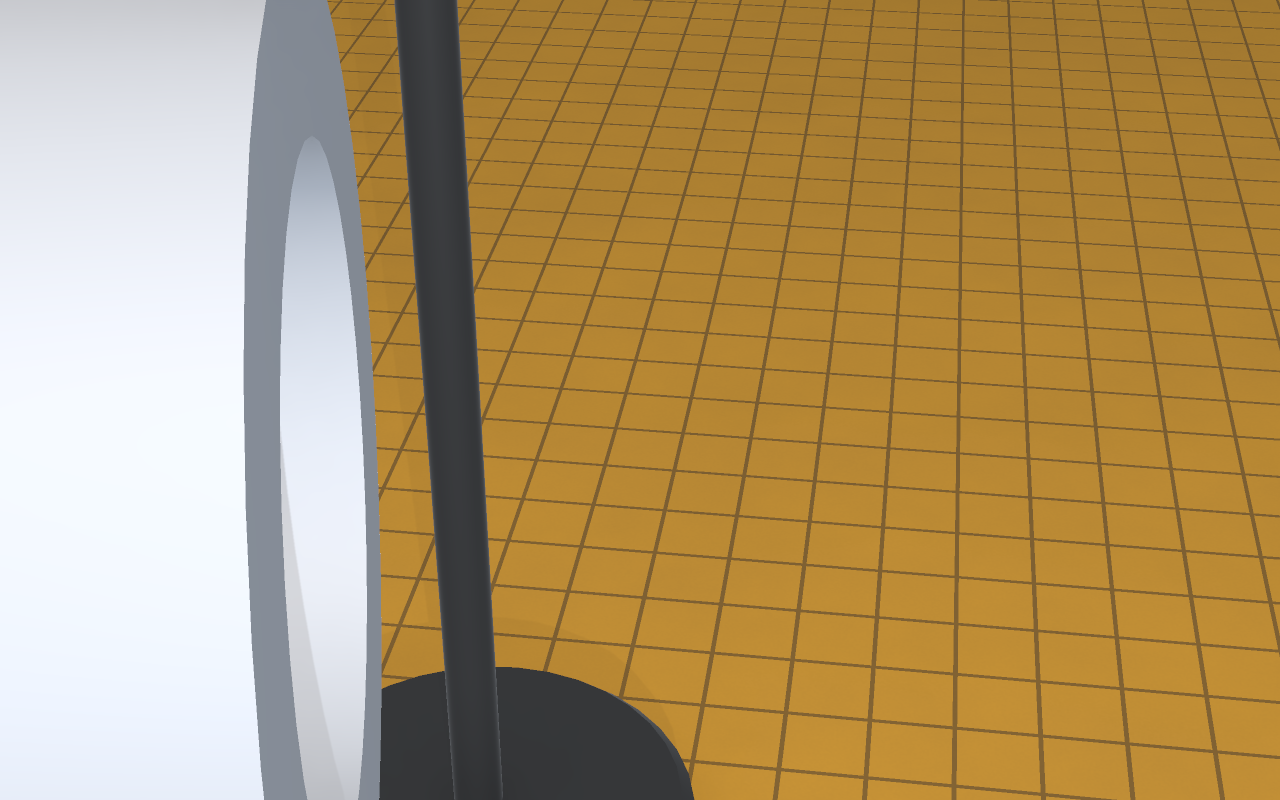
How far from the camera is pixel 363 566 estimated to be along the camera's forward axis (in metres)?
0.240

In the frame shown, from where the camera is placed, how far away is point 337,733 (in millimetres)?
228

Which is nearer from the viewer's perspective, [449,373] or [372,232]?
[449,373]

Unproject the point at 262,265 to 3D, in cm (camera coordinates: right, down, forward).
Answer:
(-3.1, -1.1, 15.9)

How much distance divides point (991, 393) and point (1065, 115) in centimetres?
23.8

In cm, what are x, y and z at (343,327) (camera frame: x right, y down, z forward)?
(-3.6, -0.9, 23.5)

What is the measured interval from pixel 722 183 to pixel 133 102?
0.630 m

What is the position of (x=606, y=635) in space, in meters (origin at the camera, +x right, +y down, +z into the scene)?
(-0.009, 0.065, 0.534)

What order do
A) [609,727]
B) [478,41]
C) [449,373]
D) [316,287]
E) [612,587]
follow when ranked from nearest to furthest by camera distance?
1. [316,287]
2. [449,373]
3. [609,727]
4. [612,587]
5. [478,41]

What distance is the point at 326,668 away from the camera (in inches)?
9.22

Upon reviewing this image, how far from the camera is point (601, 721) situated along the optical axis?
0.482m

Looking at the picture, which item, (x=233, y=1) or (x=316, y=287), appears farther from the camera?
(x=316, y=287)

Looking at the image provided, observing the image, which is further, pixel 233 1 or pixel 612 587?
pixel 612 587

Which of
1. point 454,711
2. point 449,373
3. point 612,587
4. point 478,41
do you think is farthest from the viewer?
point 478,41

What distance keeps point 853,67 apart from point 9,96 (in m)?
0.752

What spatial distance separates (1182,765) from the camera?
1.601 ft

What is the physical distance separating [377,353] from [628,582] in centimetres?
15.7

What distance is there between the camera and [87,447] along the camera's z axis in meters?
0.146

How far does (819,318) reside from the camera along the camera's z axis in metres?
0.685

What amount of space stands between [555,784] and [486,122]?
428 millimetres

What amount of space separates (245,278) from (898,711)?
380 millimetres

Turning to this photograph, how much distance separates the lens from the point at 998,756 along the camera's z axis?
491 mm

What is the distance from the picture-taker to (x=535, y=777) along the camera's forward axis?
465 mm
